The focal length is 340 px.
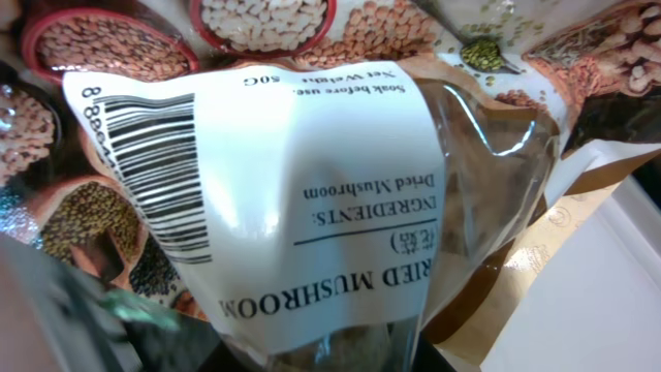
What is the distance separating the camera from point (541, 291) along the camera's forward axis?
362 mm

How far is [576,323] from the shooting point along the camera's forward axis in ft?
1.118

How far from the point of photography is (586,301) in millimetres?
348

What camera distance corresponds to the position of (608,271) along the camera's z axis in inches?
13.90

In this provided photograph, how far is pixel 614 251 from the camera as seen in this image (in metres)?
0.354

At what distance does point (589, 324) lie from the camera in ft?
1.109

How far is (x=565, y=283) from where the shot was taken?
35.8cm

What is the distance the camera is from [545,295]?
360mm
